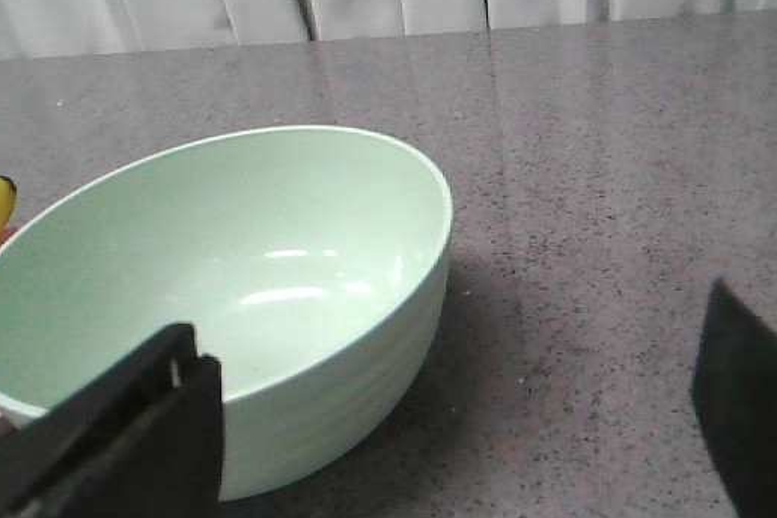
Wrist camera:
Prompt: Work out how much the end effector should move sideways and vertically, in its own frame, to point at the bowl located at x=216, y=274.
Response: Left by 12.3 cm / down by 12.2 cm

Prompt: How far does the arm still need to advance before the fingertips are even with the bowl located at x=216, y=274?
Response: Around 25.2 cm

